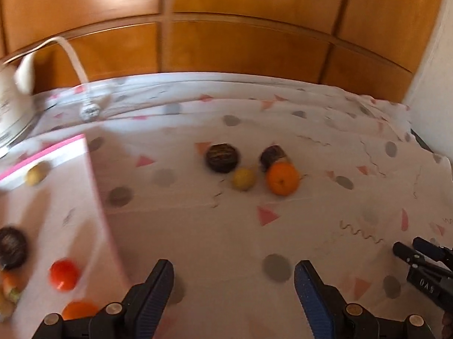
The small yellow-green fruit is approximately 2.9 cm in width.
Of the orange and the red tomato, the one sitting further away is the red tomato.
